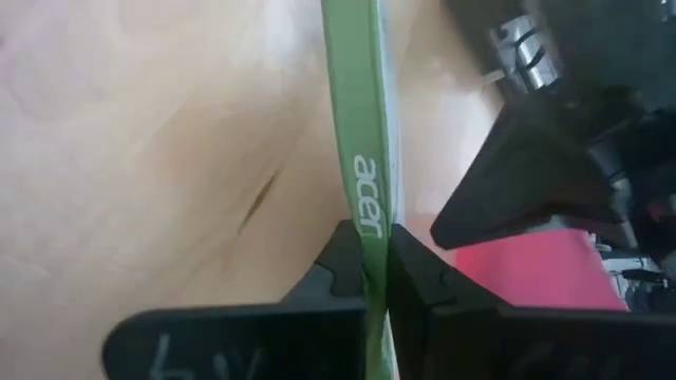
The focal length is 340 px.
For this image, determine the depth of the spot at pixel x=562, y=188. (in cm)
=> 13.6 cm
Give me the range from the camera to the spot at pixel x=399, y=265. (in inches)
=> 3.0 in
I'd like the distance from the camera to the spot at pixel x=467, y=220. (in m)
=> 0.164 m
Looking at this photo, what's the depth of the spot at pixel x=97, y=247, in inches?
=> 3.8 in
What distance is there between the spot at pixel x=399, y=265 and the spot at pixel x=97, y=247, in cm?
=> 8.6 cm
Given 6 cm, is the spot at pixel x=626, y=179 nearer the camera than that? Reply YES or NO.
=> NO
